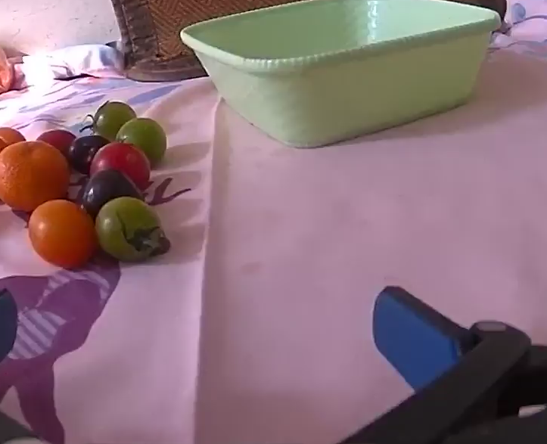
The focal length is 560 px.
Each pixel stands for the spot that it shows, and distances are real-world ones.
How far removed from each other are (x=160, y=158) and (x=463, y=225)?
0.166 m

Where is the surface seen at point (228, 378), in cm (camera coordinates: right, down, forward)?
(-1.3, 4.8, 17.0)

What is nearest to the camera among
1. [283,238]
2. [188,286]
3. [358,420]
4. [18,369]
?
[358,420]

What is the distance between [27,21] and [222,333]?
1.635 feet

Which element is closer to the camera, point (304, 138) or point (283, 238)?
point (283, 238)

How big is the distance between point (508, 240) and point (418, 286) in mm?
45

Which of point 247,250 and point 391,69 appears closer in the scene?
point 247,250

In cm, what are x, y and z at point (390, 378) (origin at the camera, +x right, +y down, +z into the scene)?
(3.6, 4.7, 16.4)

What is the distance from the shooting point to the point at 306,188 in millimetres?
264

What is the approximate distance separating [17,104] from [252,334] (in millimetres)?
392

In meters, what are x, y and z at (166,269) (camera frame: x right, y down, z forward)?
(-0.042, 0.019, 0.221)

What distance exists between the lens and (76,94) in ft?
1.549

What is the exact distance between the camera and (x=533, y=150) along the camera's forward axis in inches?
10.46

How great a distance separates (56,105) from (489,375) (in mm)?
438

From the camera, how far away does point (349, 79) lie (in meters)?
0.271

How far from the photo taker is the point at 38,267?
0.232 metres

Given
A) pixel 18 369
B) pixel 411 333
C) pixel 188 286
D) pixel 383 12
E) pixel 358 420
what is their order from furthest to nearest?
pixel 383 12 → pixel 188 286 → pixel 18 369 → pixel 358 420 → pixel 411 333

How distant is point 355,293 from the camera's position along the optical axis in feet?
0.651

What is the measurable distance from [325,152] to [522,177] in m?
0.102

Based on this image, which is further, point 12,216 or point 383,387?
point 12,216

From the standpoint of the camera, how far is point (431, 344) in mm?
108

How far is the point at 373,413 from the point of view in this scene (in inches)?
6.05

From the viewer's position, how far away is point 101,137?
11.95 inches
